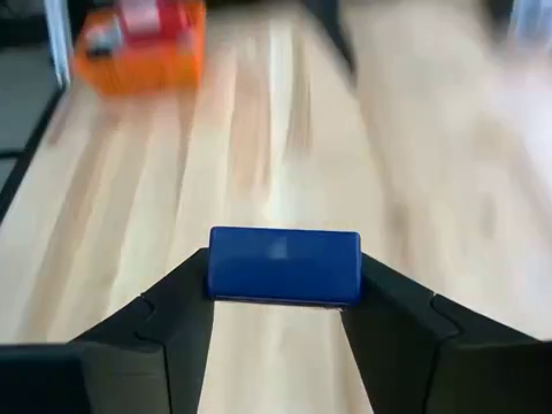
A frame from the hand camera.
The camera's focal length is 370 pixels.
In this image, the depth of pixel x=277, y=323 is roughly 29.1 centimetres.
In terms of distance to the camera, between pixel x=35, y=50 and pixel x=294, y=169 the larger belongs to pixel x=35, y=50.
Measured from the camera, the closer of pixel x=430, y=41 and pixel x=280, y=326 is pixel x=280, y=326.
